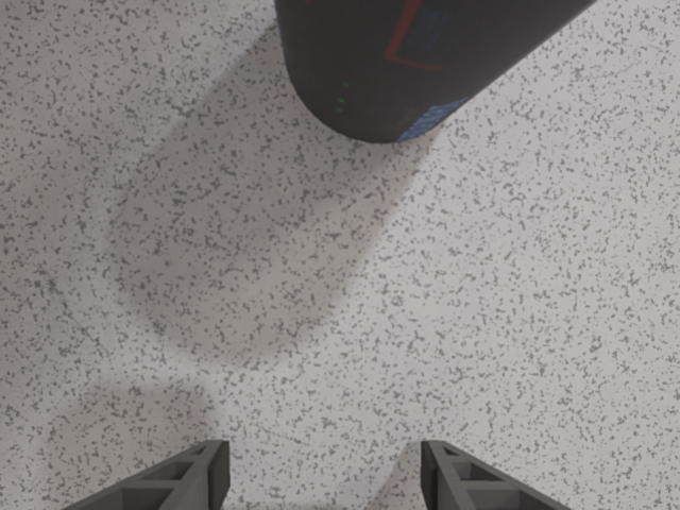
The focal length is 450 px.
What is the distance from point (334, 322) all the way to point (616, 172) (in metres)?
0.094

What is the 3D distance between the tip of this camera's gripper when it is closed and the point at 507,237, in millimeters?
84

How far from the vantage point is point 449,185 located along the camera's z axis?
12.9 cm

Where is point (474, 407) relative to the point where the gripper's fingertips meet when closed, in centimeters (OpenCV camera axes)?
(4.5, -1.3, 0.8)

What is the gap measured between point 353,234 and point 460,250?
0.105 ft

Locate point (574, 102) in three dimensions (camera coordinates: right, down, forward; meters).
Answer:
(0.068, -0.044, 0.130)

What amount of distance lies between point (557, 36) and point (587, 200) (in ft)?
0.157

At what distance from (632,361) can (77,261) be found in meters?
0.166

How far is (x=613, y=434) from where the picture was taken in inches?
5.42

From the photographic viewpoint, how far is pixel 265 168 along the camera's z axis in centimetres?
12.6

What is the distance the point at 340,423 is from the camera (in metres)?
0.132

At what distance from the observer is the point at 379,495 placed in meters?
0.135

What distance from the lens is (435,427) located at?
0.440ft

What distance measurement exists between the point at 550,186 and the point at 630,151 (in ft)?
0.085

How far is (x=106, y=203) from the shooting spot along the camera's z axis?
12.4 cm

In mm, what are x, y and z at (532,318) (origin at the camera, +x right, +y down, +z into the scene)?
(58, 19, 133)

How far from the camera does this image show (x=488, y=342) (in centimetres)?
13.3

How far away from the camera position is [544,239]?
0.132m

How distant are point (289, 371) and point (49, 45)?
0.363 ft

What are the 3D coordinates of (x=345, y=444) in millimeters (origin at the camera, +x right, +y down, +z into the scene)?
(2, 56, 133)
